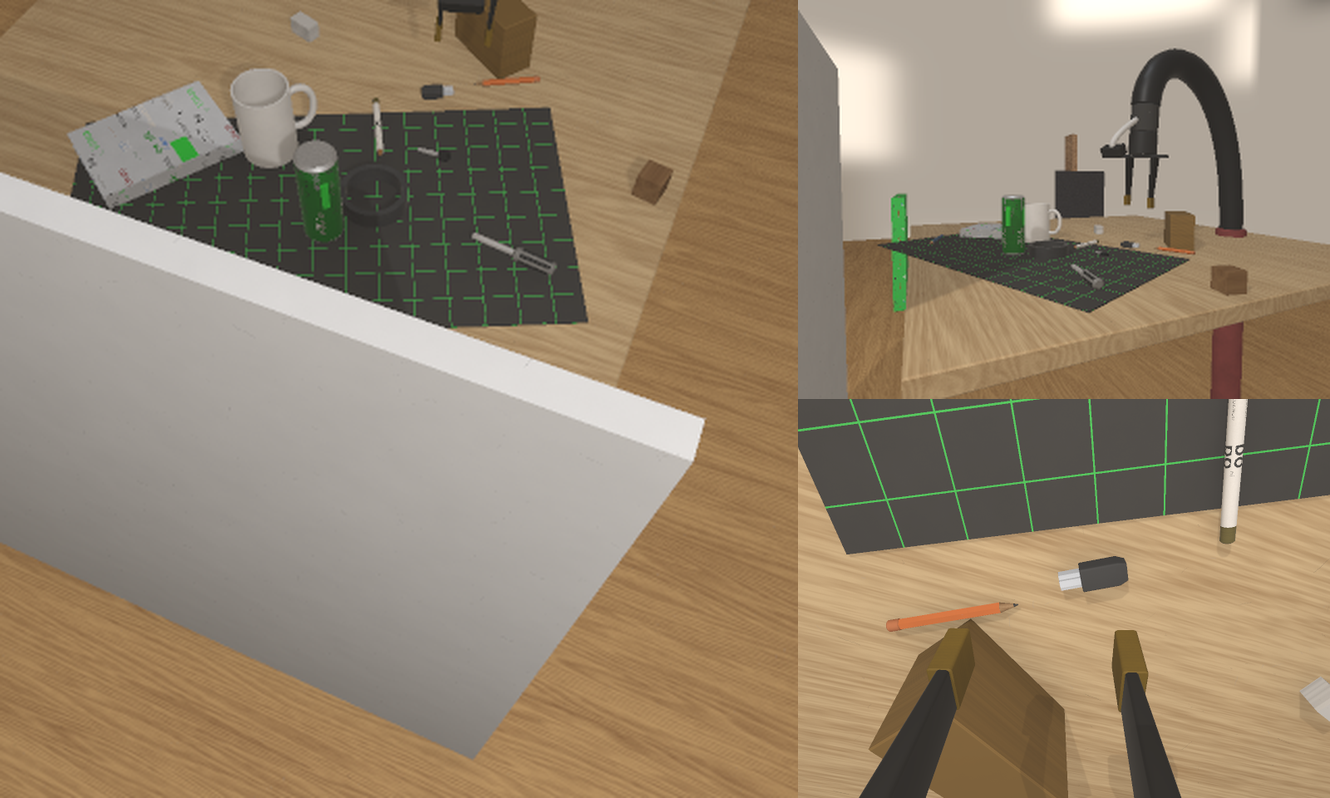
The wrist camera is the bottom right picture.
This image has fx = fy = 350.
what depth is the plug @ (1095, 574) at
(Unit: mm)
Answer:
235
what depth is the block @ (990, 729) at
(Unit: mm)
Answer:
213
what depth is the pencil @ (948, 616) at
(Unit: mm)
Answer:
254
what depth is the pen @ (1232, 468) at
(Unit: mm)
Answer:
207
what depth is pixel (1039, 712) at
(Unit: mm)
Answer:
274
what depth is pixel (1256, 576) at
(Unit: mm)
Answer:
256
